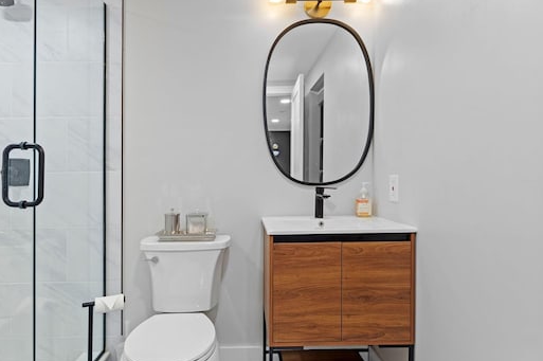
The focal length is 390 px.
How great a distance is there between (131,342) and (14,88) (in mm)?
1093

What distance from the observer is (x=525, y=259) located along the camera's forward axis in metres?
1.00

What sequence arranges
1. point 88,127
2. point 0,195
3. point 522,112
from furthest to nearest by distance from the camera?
point 88,127, point 0,195, point 522,112

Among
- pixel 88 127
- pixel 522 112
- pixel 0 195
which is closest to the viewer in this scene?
pixel 522 112

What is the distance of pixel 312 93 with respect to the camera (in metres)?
2.22

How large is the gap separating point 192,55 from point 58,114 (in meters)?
0.82

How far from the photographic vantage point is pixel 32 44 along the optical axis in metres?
1.54

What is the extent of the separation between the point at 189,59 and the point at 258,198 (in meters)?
0.88

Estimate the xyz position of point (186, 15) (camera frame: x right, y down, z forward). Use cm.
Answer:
(-48, -94, 222)

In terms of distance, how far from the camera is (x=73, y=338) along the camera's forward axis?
187cm

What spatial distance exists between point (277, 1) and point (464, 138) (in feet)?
4.57

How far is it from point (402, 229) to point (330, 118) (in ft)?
2.73

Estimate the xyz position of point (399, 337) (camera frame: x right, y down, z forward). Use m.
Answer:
(0.54, 0.66, 1.64)

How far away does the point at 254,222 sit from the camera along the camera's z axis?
224 cm

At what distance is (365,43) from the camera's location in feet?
7.45

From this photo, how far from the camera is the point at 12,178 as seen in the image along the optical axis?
1444mm

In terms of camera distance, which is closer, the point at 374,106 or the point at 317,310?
the point at 317,310

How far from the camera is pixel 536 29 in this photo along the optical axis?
0.96 m

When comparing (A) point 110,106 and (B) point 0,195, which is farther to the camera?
(A) point 110,106

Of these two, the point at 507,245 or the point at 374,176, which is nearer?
the point at 507,245

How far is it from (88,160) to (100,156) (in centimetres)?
13

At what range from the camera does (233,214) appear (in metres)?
2.23

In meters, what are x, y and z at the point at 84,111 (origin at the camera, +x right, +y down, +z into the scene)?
(-0.96, -0.35, 1.98)
